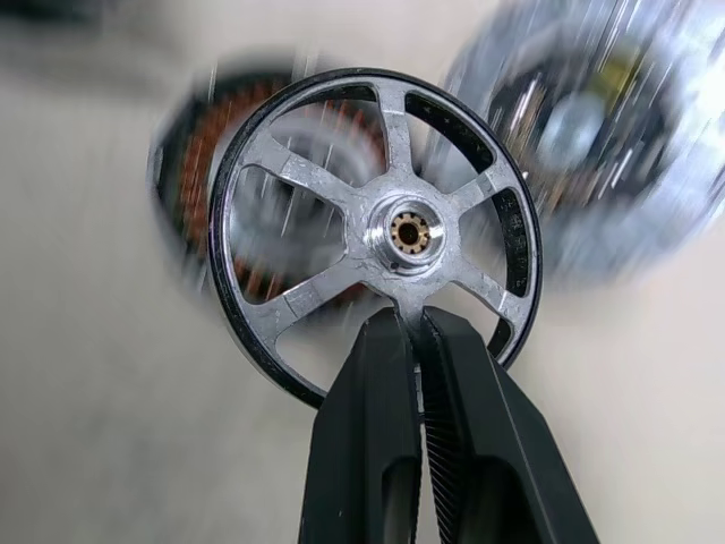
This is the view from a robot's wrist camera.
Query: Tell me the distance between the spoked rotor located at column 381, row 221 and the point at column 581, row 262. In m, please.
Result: 0.077
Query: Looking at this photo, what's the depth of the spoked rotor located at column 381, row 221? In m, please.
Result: 0.094
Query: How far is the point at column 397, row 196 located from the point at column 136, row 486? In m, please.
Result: 0.111
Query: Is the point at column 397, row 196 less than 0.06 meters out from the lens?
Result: no
